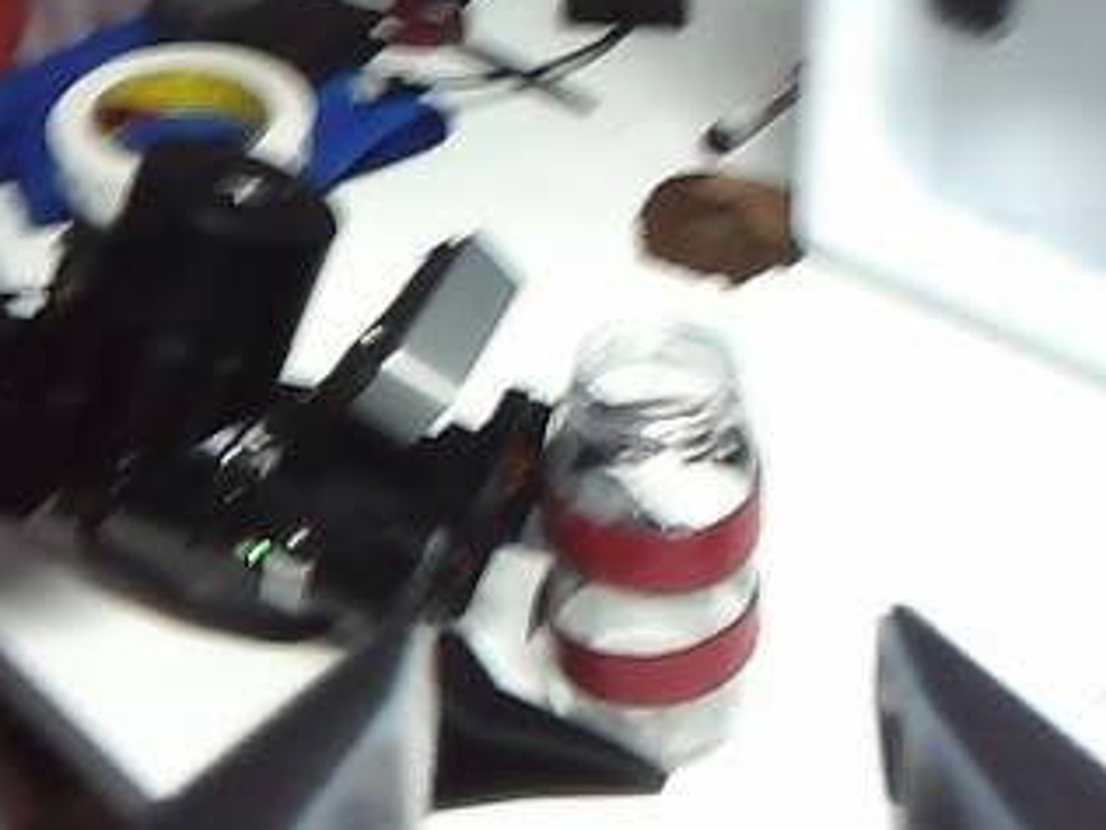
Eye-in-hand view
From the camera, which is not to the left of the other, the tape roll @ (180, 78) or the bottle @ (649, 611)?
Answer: the bottle
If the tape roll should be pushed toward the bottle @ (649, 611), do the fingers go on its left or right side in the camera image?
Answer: left
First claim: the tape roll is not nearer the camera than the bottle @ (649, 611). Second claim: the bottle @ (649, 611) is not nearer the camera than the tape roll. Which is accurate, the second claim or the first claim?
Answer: the first claim
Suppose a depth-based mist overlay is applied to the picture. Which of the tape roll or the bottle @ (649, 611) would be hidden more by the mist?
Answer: the tape roll
